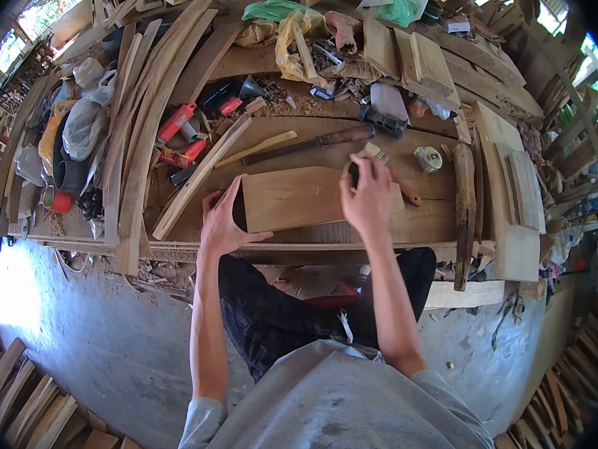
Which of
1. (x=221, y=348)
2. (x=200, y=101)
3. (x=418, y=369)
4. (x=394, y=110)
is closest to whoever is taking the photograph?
(x=418, y=369)

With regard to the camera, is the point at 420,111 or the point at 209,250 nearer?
the point at 209,250

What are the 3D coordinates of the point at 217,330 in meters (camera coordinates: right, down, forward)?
(-0.144, 0.188, 0.363)

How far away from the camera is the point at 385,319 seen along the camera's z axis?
0.36m

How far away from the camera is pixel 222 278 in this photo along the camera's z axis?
1.826 ft

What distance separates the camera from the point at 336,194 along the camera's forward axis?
45.2cm

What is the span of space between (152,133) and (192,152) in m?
0.11

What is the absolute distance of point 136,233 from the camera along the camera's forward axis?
1.359 feet

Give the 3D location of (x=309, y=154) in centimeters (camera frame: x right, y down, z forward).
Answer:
(2.5, -15.4, 49.6)

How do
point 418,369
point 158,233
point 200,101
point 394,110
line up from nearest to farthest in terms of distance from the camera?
point 418,369
point 158,233
point 200,101
point 394,110

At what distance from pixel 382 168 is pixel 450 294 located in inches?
41.90

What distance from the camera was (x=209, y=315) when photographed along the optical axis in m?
0.36

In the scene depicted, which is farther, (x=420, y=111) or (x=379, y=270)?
(x=420, y=111)

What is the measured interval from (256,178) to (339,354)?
381 millimetres

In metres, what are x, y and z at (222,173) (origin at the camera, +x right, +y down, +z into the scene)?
(-0.167, -0.112, 0.482)

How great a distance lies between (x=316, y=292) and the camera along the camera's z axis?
3.407 ft

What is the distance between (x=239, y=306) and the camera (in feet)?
1.66

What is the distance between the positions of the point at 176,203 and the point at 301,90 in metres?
0.42

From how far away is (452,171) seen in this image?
1.699 ft

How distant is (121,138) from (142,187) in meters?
0.14

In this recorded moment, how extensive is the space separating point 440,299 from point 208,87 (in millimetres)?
1399

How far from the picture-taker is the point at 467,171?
0.47m

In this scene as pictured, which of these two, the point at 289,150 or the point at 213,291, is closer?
the point at 213,291
